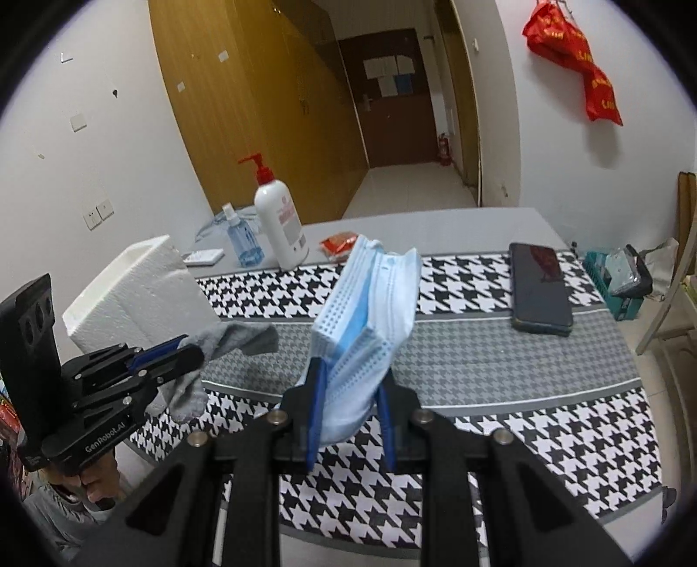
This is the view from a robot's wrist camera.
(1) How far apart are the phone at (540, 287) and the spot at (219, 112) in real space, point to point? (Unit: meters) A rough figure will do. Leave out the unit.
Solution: 1.66
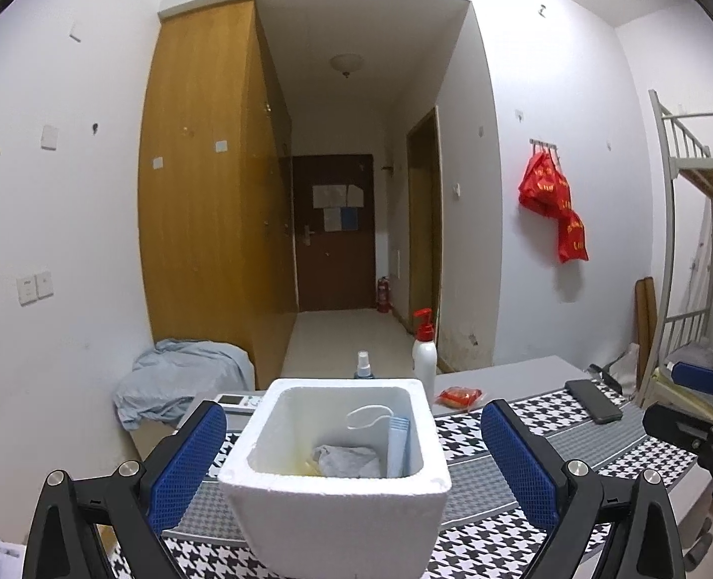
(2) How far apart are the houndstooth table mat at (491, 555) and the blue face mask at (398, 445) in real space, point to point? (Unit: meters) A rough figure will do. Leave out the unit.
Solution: 0.18
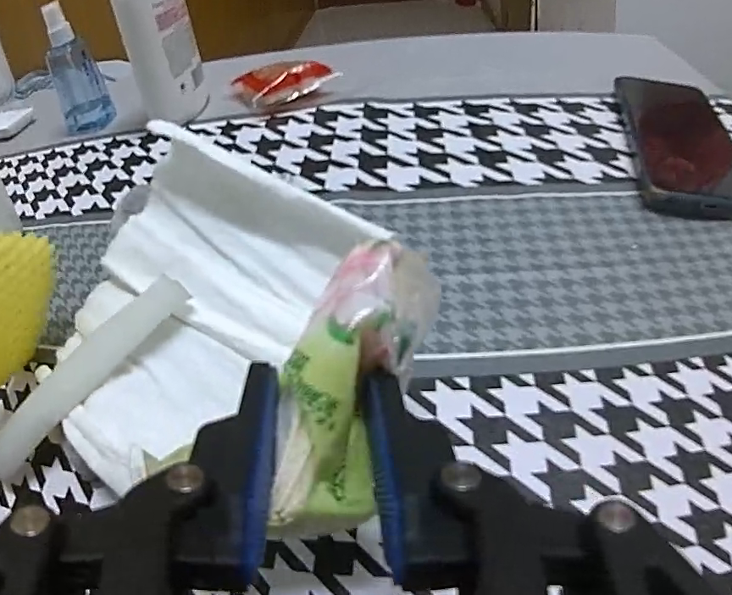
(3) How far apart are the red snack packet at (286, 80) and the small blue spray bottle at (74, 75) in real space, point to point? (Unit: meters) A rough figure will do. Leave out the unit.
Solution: 0.20
